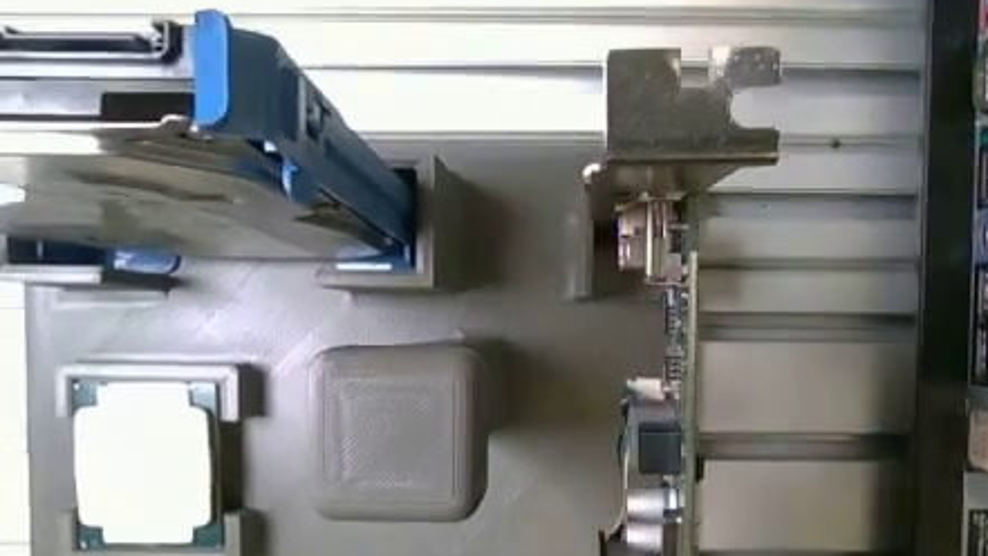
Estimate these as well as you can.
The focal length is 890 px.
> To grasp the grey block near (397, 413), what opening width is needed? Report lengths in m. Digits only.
0.028
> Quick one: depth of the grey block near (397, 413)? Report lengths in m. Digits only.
0.143
